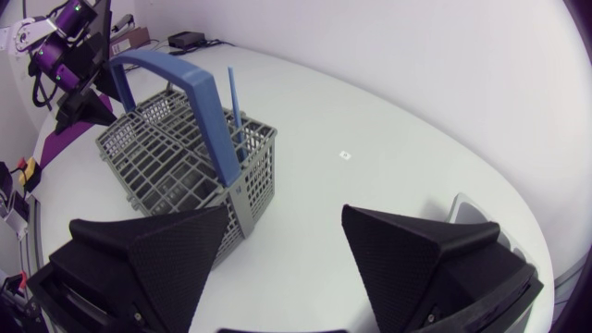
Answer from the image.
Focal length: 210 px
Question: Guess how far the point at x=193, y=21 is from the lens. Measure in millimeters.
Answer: 913 mm

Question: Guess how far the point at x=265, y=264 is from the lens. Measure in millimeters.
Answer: 231 mm

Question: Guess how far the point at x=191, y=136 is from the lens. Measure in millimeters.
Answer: 211 mm

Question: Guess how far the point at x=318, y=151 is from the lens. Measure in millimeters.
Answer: 368 mm

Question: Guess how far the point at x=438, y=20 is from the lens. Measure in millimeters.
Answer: 304 mm

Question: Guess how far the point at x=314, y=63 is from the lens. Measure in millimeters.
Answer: 618 mm

